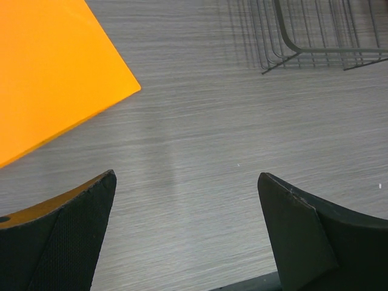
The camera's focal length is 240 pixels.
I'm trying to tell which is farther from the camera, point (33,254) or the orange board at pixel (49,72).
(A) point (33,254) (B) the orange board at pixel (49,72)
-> (B)
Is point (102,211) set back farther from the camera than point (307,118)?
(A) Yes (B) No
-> (B)
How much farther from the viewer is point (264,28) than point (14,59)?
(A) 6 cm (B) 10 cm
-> (B)
